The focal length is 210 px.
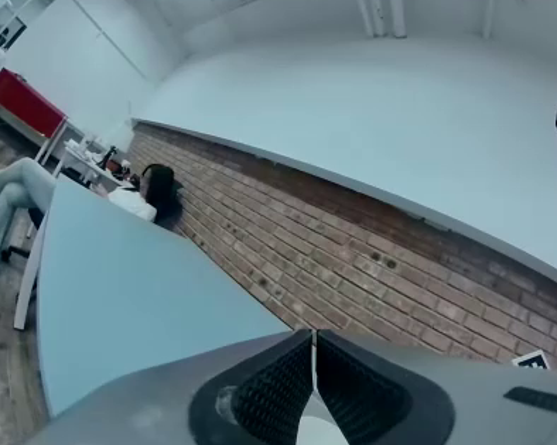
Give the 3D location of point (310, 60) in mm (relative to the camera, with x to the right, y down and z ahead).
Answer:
(217, -1301, 1461)

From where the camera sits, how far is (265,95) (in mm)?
1472

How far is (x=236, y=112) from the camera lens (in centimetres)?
153.3

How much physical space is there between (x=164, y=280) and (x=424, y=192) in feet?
3.080

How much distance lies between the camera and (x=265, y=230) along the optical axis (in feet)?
3.723

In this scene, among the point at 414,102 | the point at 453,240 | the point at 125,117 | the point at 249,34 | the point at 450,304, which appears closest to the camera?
the point at 450,304

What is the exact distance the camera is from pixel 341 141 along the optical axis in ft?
3.200

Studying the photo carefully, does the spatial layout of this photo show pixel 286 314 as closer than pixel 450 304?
No

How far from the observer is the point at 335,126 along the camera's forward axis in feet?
3.390

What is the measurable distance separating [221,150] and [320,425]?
5.677 feet

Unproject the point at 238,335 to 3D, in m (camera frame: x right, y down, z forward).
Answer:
(-0.115, 0.305, 0.541)

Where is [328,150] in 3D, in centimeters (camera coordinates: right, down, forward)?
(23.7, -35.2, 98.8)

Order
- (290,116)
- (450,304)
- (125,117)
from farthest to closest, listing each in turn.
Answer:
(125,117)
(290,116)
(450,304)

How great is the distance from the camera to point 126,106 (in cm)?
319.9

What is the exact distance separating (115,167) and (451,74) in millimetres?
2404

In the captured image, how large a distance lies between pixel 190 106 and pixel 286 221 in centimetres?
182.3

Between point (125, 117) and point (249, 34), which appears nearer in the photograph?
point (249, 34)

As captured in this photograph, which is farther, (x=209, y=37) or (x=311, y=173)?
(x=209, y=37)

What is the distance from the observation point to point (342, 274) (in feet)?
2.830

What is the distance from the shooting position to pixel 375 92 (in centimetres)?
102.2

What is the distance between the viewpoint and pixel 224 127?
59.70 inches

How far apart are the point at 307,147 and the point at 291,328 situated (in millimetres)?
868

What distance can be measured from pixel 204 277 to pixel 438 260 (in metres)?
0.952
